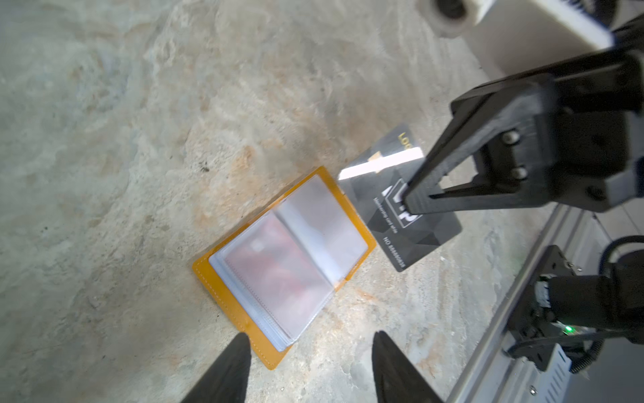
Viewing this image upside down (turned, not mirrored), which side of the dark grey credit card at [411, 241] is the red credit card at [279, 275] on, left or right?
right

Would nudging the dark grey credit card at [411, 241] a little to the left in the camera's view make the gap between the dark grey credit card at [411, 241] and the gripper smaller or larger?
smaller

